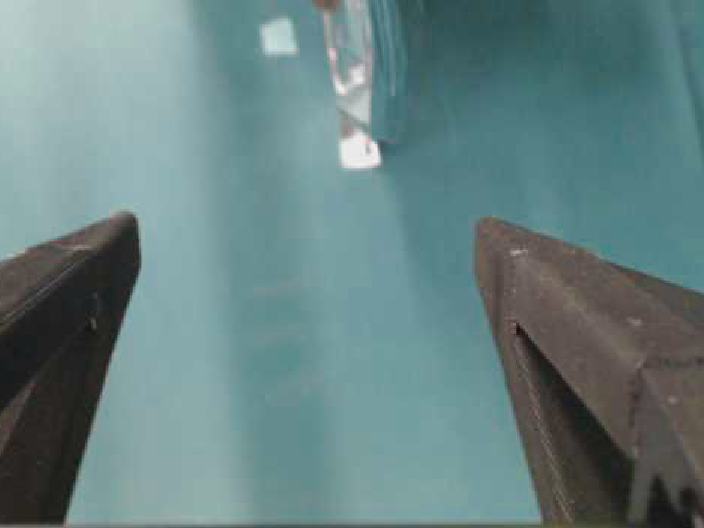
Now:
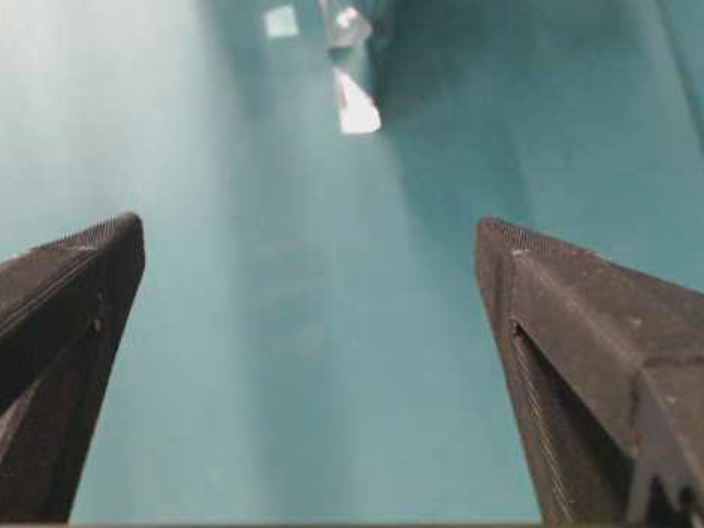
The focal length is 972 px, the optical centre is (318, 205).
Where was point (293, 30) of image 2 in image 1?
[292, 48]
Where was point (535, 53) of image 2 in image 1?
[550, 83]
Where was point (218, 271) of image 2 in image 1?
[209, 306]
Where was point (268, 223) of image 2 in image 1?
[261, 257]
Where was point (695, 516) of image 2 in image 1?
on the gripper
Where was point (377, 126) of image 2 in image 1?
[378, 162]
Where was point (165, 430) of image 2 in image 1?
[152, 470]
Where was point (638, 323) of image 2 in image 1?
on the gripper
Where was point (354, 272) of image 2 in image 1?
[350, 313]
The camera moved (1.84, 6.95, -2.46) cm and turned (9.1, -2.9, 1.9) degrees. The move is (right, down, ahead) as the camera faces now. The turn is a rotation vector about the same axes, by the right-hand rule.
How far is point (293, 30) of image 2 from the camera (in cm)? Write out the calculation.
Match in image 1: (292, 48)
Lens distortion: small
Without the rotation = (292, 48) rotated by (-9.1, 2.9, -1.9) degrees = (339, 204)
Parallax in y = 204 - 30 = 174 px
Pixels from centre = 204 - 205 = -1 px
Depth = (focal length · move down - pixels from centre · move ahead) / parallax = (972 · 6.95 - (-1) · (-2.46)) / 174 = (6755.4 - 2.46) / 174 = 6752.94 / 174 = 38.8 cm
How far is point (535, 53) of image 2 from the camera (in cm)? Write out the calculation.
Match in image 1: (550, 83)
Lens distortion: small
Without the rotation = (550, 83) rotated by (-9.1, 2.9, -1.9) degrees = (599, 229)
Parallax in y = 229 - 53 = 176 px
Pixels from centre = 229 - 205 = 24 px
Depth = (focal length · move down - pixels from centre · move ahead) / parallax = (972 · 6.95 - 24 · (-2.46)) / 176 = (6755.4 - (-59.04)) / 176 = 6814.44 / 176 = 38.7 cm
